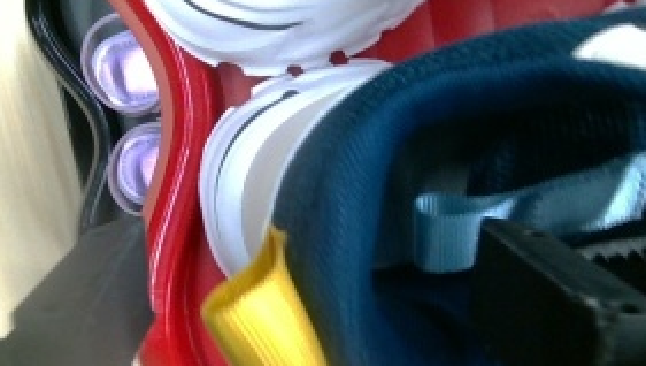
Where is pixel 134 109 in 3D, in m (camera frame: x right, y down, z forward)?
(-0.126, -0.049, 0.326)

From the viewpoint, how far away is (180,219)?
163 mm

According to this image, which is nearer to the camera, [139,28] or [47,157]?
[139,28]

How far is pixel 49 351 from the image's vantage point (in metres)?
0.063

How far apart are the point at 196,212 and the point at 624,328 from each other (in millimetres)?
127

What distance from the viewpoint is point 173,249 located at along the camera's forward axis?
0.530ft

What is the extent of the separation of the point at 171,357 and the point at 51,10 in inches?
10.63

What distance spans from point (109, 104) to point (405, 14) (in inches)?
9.39

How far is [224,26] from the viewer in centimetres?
14.1

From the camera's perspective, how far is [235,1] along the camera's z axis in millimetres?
137

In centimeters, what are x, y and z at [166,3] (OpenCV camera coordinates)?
(-4.5, -5.1, 14.1)

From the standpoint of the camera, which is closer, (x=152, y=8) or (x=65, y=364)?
(x=65, y=364)

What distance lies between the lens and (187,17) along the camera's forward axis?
0.141m

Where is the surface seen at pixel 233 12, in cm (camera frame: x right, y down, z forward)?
(-2.5, -4.7, 13.9)

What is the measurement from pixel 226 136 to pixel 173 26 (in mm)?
35

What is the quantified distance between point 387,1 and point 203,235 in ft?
0.305

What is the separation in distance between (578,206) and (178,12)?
120mm

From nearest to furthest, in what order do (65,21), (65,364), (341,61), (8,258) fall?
(65,364) → (341,61) → (65,21) → (8,258)

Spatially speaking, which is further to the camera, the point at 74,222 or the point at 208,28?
the point at 74,222

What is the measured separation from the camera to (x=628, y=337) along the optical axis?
0.226 ft

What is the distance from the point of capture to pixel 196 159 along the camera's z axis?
0.163 meters

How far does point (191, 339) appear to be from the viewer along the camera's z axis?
6.58 inches

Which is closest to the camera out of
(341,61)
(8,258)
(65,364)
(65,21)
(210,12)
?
(65,364)
